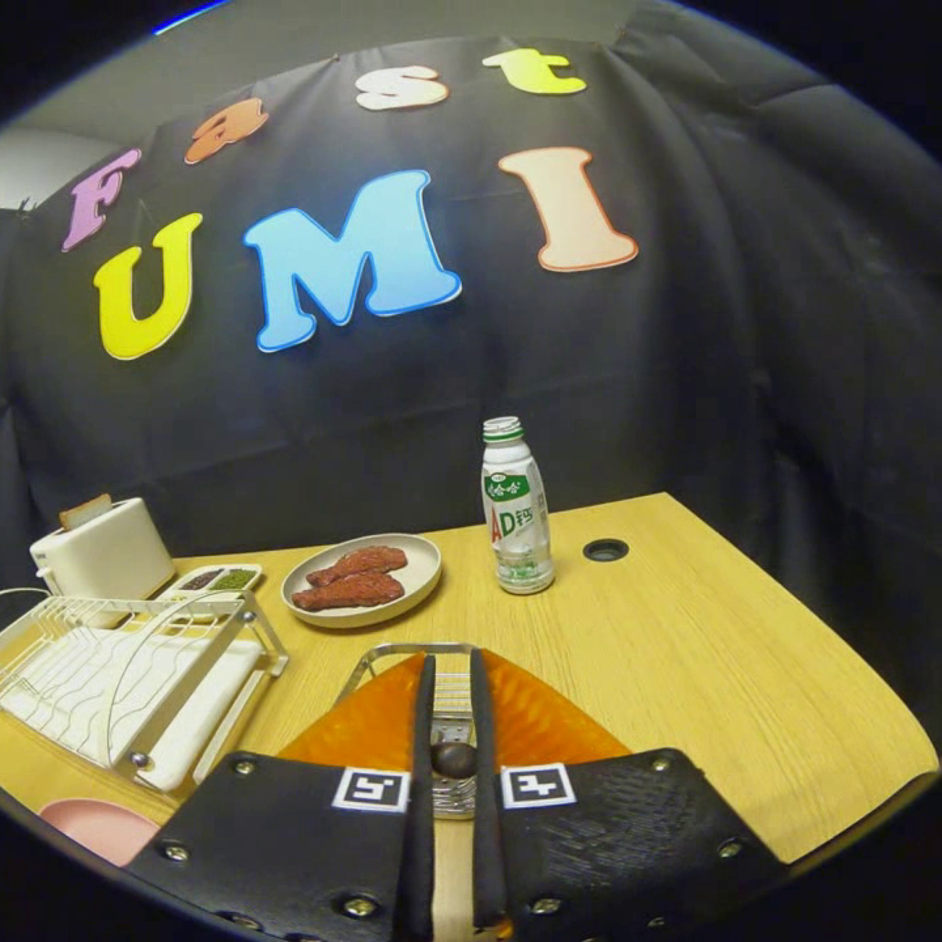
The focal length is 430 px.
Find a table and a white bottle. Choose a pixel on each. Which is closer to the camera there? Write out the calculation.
Table: at (733, 682), depth ≈ 23.2 cm
White bottle: at (516, 509), depth ≈ 39.8 cm
Comparison: 23.2 < 39.8
Closer: table
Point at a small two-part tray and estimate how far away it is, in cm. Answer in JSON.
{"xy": [217, 576], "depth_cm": 57.9}
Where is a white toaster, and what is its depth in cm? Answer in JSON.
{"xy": [102, 552], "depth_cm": 45.5}
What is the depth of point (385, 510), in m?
0.69
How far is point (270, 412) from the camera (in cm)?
65.1
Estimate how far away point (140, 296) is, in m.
0.59
